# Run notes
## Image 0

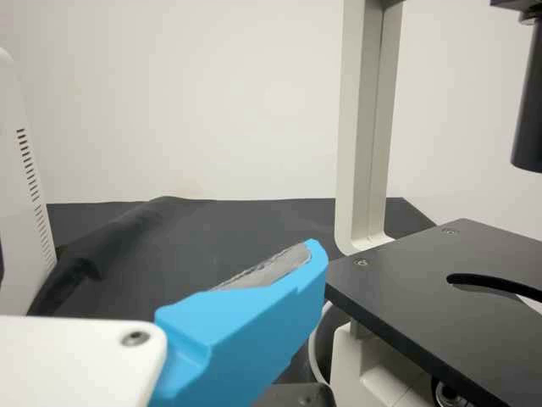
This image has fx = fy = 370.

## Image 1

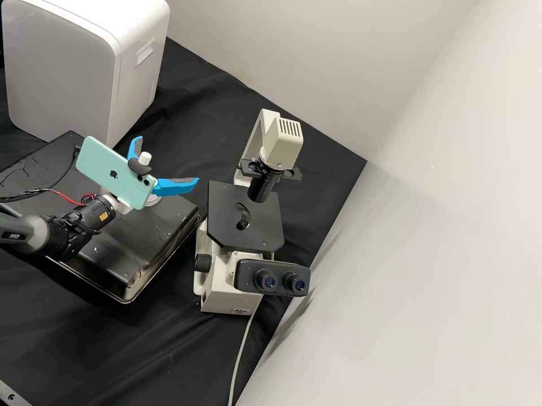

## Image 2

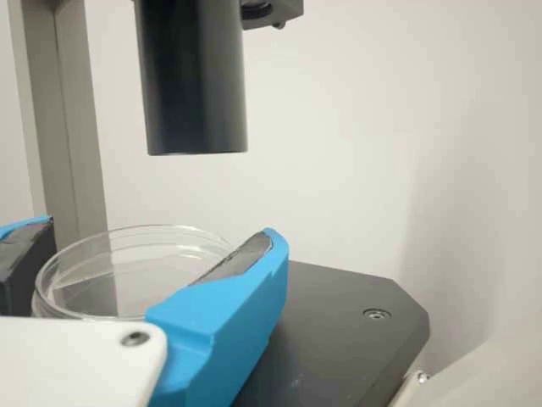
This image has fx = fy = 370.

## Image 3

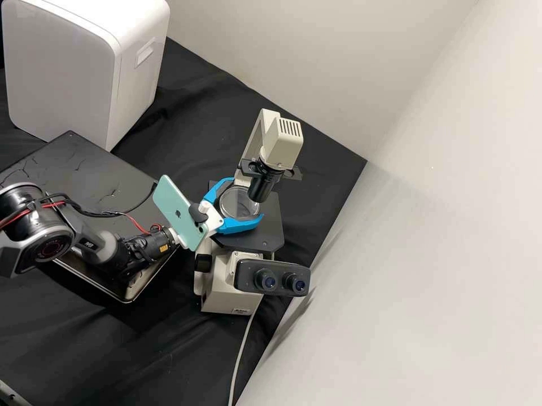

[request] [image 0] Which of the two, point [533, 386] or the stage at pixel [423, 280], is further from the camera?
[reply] The stage at pixel [423, 280]
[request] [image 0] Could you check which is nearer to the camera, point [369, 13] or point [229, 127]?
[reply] Point [369, 13]
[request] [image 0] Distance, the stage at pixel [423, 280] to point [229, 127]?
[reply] About 85.4 cm
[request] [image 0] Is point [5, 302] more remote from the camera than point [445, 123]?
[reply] No
